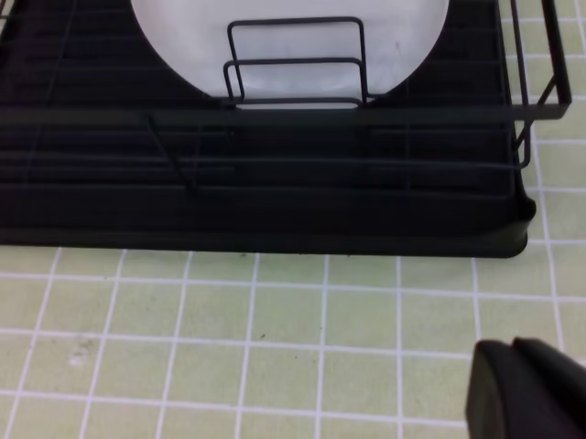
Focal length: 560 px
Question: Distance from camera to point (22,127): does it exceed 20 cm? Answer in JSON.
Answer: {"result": true}

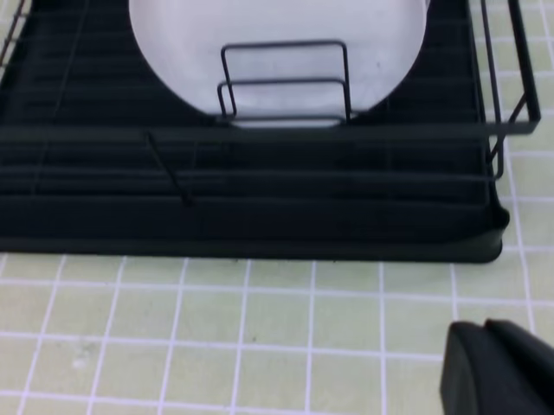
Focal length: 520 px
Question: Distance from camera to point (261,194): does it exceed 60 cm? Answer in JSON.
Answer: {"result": false}

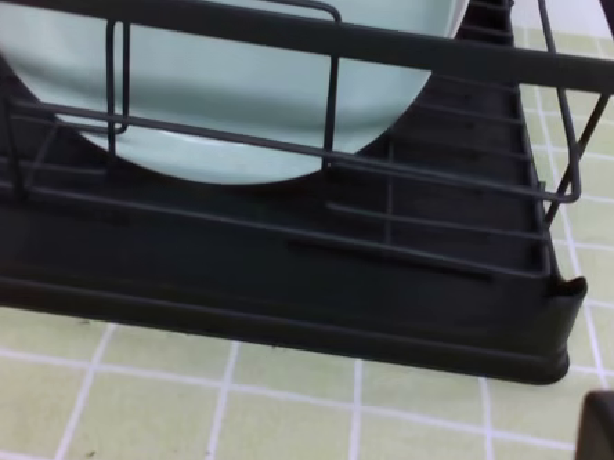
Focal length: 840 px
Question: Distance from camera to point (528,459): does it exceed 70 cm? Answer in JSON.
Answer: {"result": false}

